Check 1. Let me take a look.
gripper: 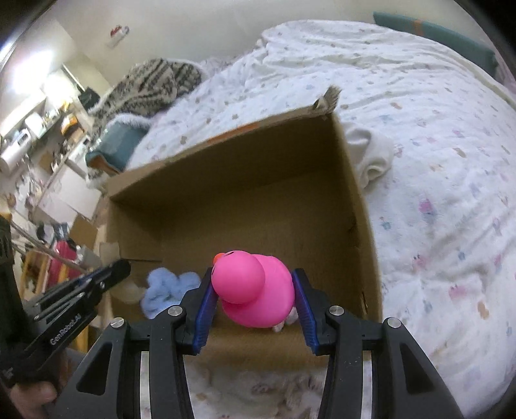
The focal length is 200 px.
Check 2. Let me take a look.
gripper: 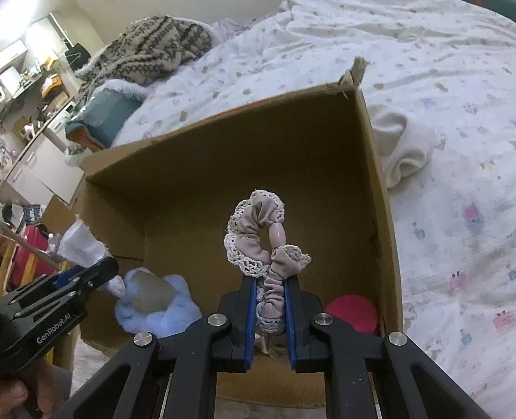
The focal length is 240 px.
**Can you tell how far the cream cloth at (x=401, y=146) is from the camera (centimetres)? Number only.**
19.8

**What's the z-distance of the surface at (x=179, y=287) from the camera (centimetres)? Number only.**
23.8

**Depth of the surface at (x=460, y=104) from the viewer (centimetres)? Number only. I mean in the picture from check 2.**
23.9

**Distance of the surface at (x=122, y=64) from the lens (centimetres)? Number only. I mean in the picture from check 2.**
55.2

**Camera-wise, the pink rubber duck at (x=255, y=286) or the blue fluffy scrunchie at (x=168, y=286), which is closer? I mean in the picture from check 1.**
pink rubber duck

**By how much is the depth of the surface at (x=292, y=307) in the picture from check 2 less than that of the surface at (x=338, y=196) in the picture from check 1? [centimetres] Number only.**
12.5

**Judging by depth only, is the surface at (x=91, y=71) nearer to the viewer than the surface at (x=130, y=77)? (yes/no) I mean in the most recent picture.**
No.

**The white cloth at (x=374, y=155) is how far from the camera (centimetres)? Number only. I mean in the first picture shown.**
19.8

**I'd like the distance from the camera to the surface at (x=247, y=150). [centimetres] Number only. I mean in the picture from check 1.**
17.0

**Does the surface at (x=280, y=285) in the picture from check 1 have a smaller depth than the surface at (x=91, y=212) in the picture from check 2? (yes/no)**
Yes.

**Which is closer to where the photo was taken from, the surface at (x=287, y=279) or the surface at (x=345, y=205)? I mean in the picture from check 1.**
surface at (x=287, y=279)

